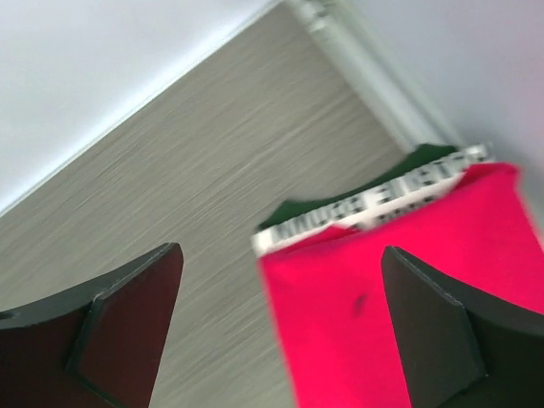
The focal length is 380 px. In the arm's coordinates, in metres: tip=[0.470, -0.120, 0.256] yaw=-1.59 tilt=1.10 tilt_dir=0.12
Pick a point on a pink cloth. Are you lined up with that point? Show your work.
Pink cloth: pixel (474, 234)
Going straight down, the gripper lands at: (337, 270)
Offset right in the image ≈ 0.112 m
Offset up in the image ≈ 0.029 m
Image right, in the arm's axes = (cos(yaw), sin(yaw)) = (cos(-1.59), sin(-1.59)) = (-0.019, -1.000)
Image up, in the arm's axes = (-sin(yaw), cos(yaw)) = (1.000, -0.019)
Move = offset right × image right + offset up × image up = 0.112 × (-0.019, -1.000) + 0.029 × (1.000, -0.019) = (0.027, -0.113) m
Target = tip + move = (0.470, -0.120) + (0.027, -0.113) = (0.497, -0.233) m
Length of the move = √(0.027² + (-0.113)²) = 0.116 m
Lined up (within 0.02 m)? 0.116 ≥ 0.02, so no
